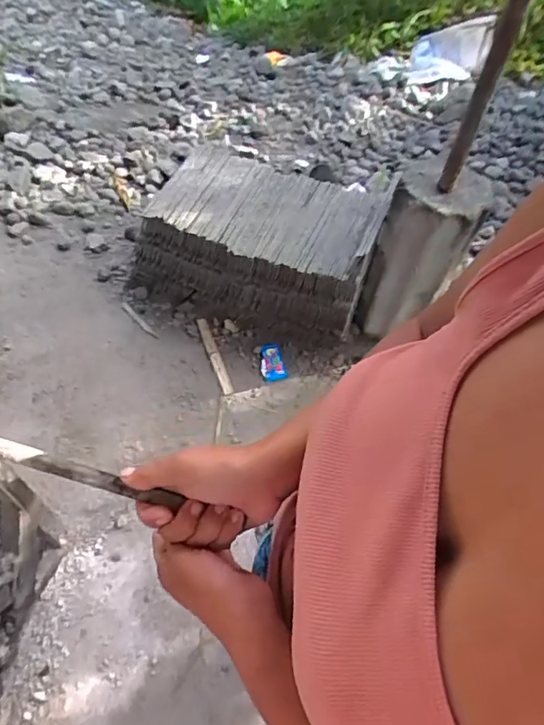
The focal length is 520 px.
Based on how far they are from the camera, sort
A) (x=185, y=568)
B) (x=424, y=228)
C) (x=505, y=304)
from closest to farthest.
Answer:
(x=505, y=304), (x=185, y=568), (x=424, y=228)

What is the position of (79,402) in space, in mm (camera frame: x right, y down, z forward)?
(-579, 119, 1572)

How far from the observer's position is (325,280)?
143.8 centimetres

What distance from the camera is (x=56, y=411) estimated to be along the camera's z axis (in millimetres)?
1541

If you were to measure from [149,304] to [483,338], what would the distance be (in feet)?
5.23

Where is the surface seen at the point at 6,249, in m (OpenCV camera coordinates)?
(-0.951, -0.407, 1.878)

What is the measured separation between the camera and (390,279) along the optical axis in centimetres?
153.0

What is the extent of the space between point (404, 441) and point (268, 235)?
1.29 m

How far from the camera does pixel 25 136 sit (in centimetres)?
222.9

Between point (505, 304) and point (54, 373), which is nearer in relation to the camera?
point (505, 304)

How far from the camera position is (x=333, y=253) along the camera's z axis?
1.49 metres

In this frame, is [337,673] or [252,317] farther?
[252,317]

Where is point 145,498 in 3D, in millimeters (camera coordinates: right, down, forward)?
(-102, 110, 424)

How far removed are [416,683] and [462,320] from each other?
0.18 m

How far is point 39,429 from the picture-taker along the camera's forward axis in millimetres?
1497

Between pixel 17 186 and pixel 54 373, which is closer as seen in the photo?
pixel 54 373

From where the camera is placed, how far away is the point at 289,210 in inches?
61.31

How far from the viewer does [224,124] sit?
8.340ft

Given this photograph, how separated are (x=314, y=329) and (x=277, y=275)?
235 mm

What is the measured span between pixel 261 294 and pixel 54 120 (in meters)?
1.50

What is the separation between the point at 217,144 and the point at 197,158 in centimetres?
78.9

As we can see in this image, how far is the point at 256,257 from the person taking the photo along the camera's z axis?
1471mm

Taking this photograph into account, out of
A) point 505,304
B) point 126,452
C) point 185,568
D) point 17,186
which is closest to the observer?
point 505,304
